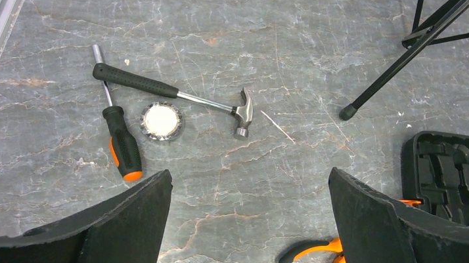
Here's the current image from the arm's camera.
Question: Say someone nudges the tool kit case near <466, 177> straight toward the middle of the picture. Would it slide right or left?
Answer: left

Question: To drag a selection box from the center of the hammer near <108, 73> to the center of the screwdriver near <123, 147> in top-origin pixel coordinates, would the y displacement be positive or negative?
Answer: positive

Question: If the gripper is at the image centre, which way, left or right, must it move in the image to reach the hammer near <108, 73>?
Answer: left

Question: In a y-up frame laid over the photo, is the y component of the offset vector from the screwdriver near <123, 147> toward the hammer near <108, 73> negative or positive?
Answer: positive

